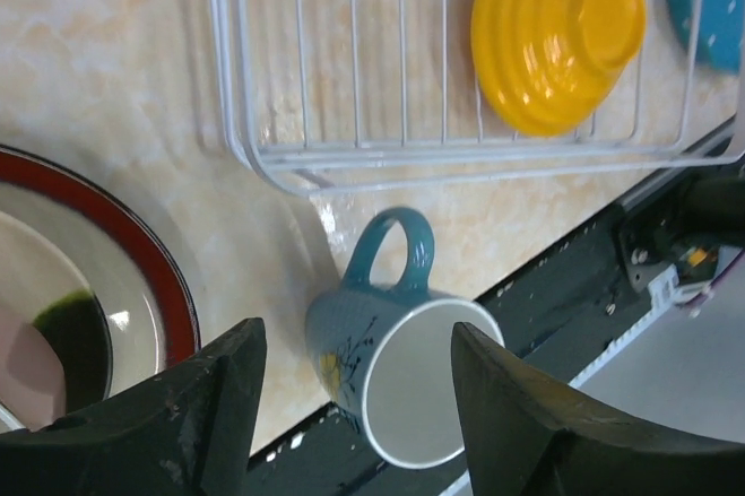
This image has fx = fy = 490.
Looking down from my wrist, is the yellow bowl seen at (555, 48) off to my left? Reply YES or NO.
=> NO
Estimate the straight-line distance from the gripper tips to the blue-grey ceramic mug. A rough figure will do.
=> 0.07 m
How far must the end effector move forward until its tips are level with the yellow bowl? A rough figure will do.
=> 0.19 m
